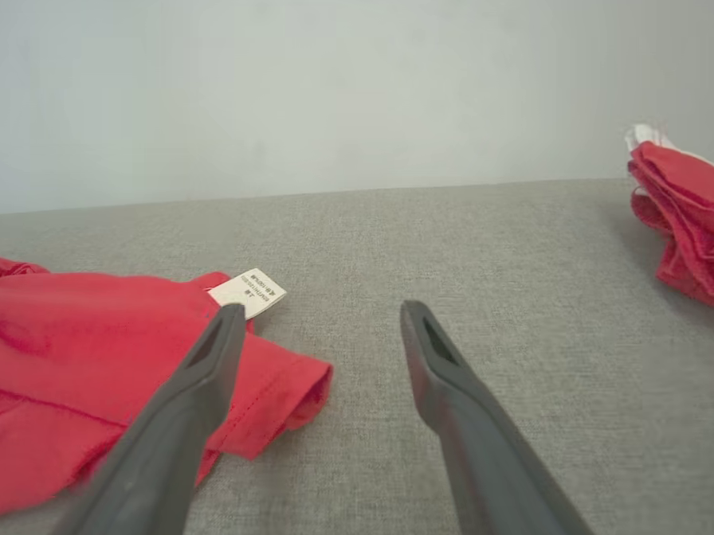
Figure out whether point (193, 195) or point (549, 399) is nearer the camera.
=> point (549, 399)
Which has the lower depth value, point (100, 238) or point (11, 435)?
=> point (11, 435)
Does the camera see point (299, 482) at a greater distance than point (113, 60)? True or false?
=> false
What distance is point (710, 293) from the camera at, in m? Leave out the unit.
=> 0.190
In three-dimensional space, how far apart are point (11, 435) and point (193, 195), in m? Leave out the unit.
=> 0.464
